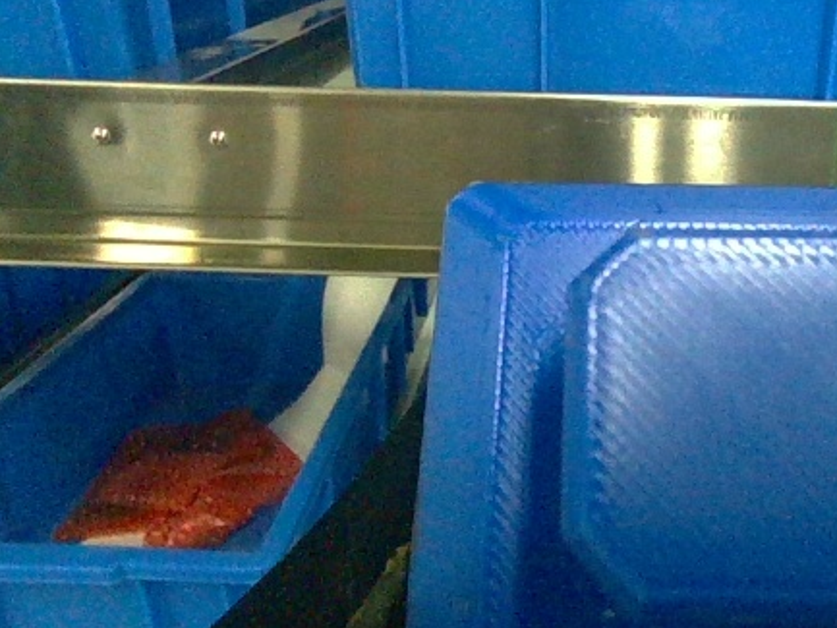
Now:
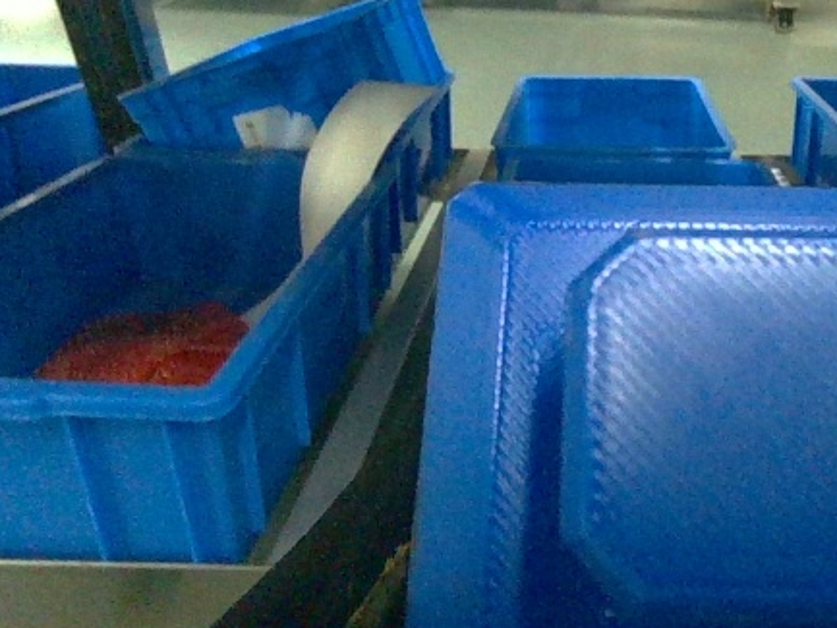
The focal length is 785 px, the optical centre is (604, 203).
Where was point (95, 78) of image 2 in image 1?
hidden
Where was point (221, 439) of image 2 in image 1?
hidden
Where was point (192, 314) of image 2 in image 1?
[224, 422]
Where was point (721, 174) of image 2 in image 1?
hidden
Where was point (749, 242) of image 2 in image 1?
moved
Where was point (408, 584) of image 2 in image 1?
on the gripper
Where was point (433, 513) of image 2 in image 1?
on the gripper
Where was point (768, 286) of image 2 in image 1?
moved
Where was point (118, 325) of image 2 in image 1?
[158, 437]
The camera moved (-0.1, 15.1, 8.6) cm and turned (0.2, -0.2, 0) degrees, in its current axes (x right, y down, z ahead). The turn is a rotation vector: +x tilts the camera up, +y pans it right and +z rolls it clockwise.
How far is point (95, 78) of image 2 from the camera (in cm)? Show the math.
Same point in image 1: hidden, so can't triangulate
Estimated depth ≈ 102.6 cm
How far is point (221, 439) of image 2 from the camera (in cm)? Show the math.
Same point in image 1: hidden, so can't triangulate
Estimated depth ≈ 53.2 cm
